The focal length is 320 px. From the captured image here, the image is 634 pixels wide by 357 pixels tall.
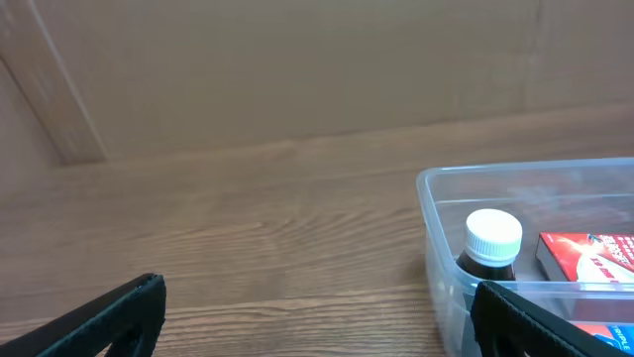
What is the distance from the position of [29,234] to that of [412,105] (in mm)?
636

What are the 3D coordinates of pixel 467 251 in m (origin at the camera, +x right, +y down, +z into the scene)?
(0.090, 0.044, 0.195)

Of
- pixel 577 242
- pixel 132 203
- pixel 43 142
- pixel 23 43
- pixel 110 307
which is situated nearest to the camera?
pixel 110 307

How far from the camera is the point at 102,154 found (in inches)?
24.84

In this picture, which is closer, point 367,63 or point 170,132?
point 367,63

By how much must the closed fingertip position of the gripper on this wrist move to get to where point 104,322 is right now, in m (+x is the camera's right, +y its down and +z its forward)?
(-0.046, -0.003, -0.026)

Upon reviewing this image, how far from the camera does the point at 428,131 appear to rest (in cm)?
58.3

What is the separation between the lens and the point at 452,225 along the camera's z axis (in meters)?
0.292

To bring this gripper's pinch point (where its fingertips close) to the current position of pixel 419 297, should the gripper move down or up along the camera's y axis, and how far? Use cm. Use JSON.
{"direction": "down", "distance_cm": 7.0}

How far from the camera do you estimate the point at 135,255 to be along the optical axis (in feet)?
1.249

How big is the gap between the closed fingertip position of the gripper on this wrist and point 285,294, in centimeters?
22.6

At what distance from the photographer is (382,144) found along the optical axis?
1.829 ft

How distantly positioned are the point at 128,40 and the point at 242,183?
0.312 metres

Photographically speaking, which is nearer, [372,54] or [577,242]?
[577,242]

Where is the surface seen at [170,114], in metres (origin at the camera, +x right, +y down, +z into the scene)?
(-0.275, -0.121, 0.595)

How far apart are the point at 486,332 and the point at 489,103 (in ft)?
1.990

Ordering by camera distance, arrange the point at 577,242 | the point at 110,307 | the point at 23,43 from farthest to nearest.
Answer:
1. the point at 23,43
2. the point at 577,242
3. the point at 110,307

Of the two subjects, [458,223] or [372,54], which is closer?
[458,223]

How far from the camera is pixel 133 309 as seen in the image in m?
0.079

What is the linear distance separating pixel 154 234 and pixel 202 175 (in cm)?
15.2

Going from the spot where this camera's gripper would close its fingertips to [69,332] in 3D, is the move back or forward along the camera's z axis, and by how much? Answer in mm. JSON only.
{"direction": "back", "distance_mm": 35}

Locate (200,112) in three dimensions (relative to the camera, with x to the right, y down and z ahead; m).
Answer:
(-0.219, -0.124, 0.594)

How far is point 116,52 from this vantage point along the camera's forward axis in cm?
53.8

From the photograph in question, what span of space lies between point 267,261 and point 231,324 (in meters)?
0.078

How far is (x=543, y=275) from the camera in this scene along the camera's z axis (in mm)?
287

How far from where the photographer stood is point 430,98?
0.591 m

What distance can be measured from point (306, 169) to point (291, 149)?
3.37 inches
